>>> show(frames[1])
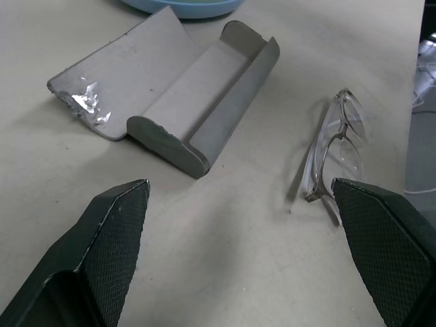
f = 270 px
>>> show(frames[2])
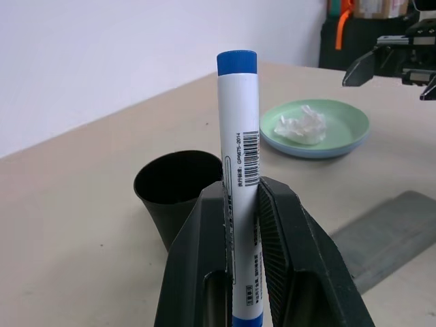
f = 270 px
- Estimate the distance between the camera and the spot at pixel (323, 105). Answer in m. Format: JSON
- {"estimate_m": 0.542}
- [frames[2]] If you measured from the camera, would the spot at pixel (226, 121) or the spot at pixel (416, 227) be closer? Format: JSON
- {"estimate": "spot at pixel (226, 121)"}
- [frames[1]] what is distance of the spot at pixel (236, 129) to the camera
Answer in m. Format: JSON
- {"estimate_m": 0.205}
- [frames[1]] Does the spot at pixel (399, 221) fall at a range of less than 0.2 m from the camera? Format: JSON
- {"estimate": true}
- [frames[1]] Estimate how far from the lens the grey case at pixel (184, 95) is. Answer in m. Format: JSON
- {"estimate_m": 0.204}
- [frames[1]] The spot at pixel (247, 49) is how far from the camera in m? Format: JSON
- {"estimate_m": 0.253}
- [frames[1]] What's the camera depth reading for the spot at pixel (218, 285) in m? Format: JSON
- {"estimate_m": 0.142}
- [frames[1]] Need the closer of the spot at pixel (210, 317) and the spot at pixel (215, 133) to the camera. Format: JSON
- {"estimate": "spot at pixel (210, 317)"}
